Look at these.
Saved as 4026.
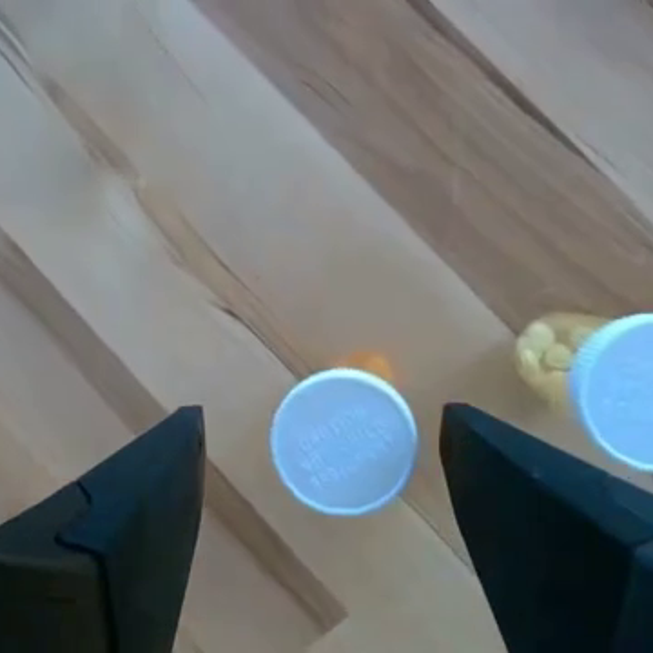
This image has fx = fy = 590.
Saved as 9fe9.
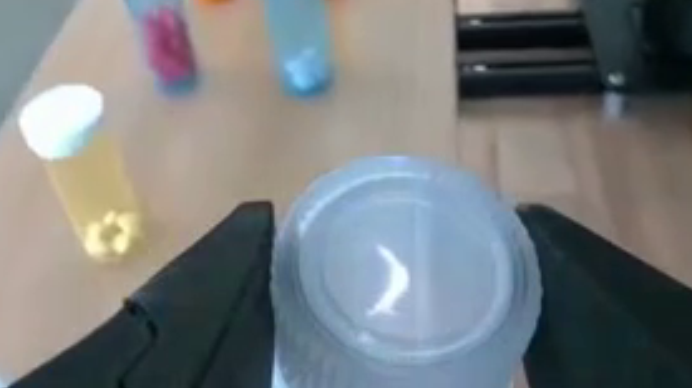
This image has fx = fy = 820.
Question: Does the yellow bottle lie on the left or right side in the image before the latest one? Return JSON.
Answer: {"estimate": "right"}

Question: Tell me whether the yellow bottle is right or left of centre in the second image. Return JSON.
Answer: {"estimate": "left"}

